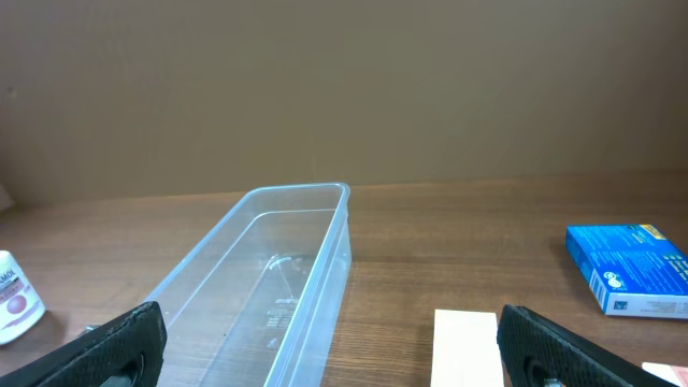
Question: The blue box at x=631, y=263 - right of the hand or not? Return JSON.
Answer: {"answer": true}

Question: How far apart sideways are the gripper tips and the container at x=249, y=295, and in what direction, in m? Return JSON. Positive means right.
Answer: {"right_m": -0.108}

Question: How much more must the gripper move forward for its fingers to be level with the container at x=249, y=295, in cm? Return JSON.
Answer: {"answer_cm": 24.7}

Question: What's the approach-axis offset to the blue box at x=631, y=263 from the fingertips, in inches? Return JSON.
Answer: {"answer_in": 7.7}

